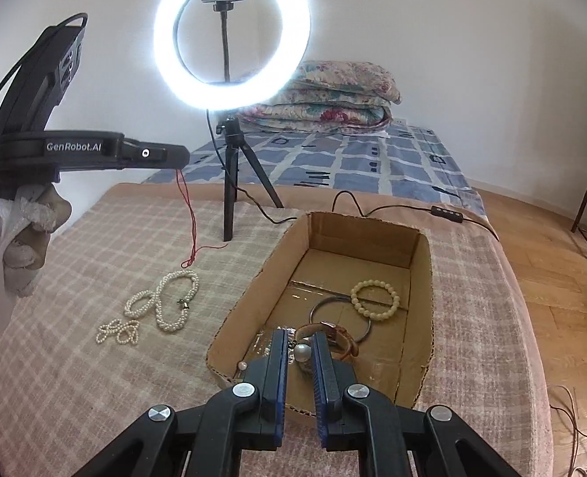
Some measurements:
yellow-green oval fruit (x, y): not in frame
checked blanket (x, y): (71, 357)
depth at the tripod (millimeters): 440
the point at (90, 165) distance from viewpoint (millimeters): 112
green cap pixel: no green cap visible
